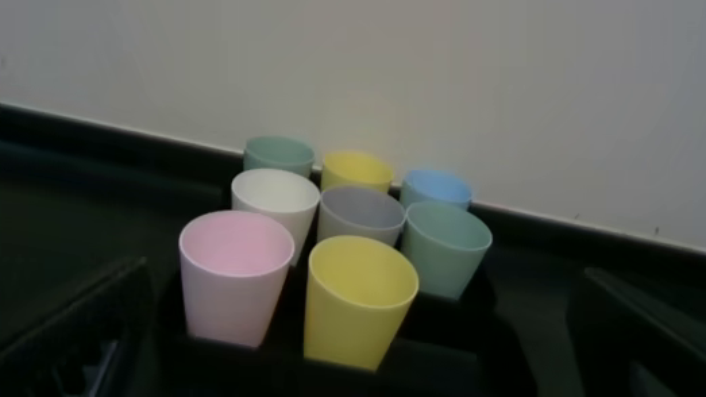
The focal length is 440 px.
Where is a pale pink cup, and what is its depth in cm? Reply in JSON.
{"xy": [236, 246], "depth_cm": 34.5}
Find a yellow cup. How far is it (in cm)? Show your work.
Location: (363, 277)
Edges: (346, 364), (370, 239)
Size in pixels = √((370 - 346)² + (364 - 239)²) = 127 px
Real size ≈ 9.2 cm
Depth = focal length × real size / size in pixels = 440 × 9.2 / 127 = 31.9 cm
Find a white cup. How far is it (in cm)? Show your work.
Location: (273, 192)
Edges: (246, 171), (308, 229)
Size in pixels = √((308 - 246)² + (229 - 171)²) = 85 px
Real size ≈ 8.2 cm
Depth = focal length × real size / size in pixels = 440 × 8.2 / 85 = 42.4 cm
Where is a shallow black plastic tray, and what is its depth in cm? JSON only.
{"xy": [452, 357], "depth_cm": 36.3}
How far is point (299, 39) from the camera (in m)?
0.512
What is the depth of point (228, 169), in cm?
54.9
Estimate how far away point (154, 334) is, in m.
0.282
